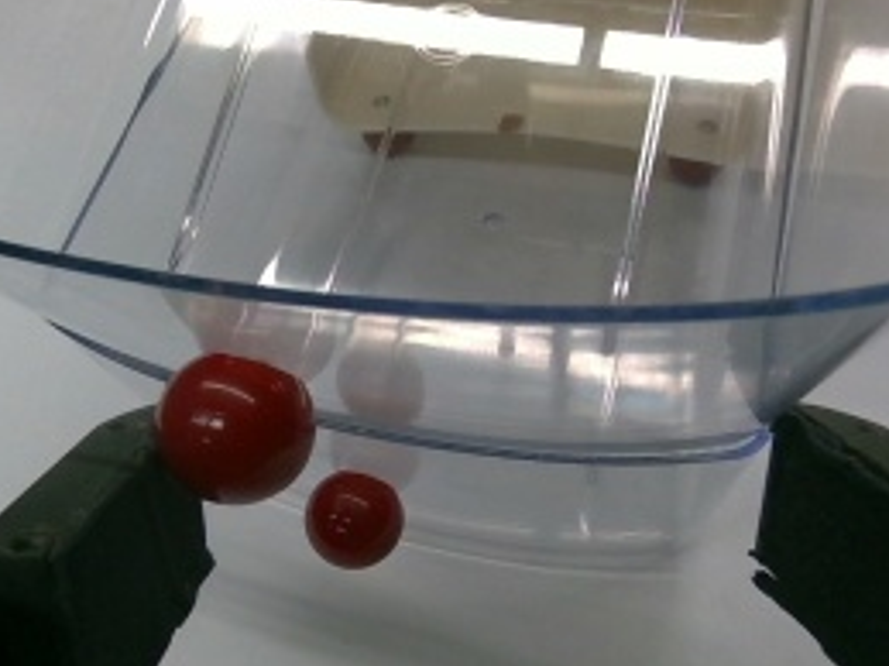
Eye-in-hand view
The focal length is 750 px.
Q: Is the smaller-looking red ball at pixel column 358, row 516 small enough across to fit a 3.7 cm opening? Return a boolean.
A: true
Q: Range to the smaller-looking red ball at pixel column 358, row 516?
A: 5.0 in
